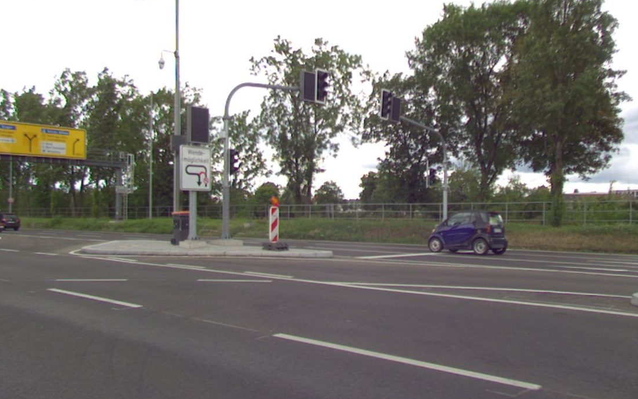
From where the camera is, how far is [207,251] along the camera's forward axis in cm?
1775

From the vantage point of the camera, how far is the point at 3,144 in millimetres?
46377

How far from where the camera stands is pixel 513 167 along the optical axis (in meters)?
38.3

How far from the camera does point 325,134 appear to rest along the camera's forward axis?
4914 cm

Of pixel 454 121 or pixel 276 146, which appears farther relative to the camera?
pixel 276 146

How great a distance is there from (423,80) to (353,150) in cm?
1417

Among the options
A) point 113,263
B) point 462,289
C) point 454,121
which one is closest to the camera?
point 462,289

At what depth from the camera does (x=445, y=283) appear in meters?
10.5

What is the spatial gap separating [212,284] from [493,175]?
30526mm

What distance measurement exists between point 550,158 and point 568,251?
945 centimetres

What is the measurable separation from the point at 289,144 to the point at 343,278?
117ft

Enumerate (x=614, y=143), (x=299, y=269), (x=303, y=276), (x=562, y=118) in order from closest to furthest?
(x=303, y=276) → (x=299, y=269) → (x=562, y=118) → (x=614, y=143)

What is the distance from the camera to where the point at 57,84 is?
241 feet

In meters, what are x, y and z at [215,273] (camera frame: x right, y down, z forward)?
(-2.21, 1.56, 12.67)

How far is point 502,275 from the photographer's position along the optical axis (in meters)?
12.2

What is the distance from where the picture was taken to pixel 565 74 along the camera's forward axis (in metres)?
27.4

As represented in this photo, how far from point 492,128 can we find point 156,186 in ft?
119

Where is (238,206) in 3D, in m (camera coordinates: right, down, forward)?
(-8.42, 0.75, 61.42)

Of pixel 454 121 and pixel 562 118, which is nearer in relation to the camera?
pixel 562 118

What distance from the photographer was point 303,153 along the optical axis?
4596 centimetres

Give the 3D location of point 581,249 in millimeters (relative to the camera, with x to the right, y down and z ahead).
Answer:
(10987, 2031, 23883)

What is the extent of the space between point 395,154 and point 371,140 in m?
2.98

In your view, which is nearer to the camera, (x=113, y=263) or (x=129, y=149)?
(x=113, y=263)
